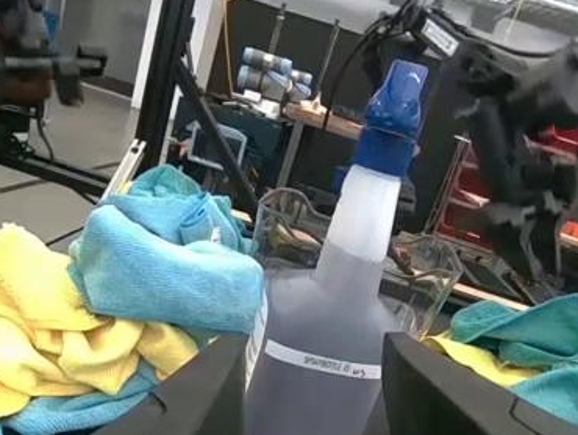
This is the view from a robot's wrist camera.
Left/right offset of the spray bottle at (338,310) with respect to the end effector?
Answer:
I'd say 2.9 cm to the right.
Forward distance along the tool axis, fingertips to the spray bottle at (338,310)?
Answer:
Around 17.5 cm to go.
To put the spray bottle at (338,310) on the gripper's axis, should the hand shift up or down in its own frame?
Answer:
Move down.
